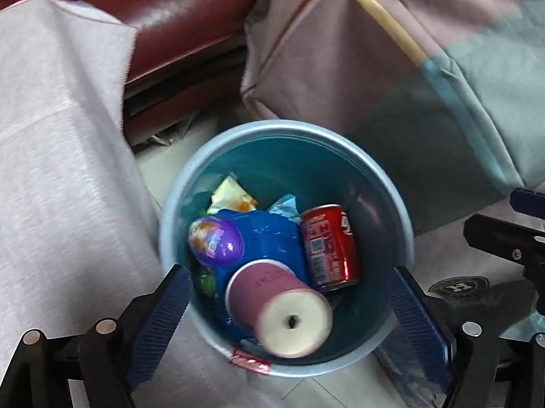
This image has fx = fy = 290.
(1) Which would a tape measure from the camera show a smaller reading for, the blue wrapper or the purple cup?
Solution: the purple cup
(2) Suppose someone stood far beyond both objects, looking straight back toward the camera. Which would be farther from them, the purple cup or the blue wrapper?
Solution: the purple cup
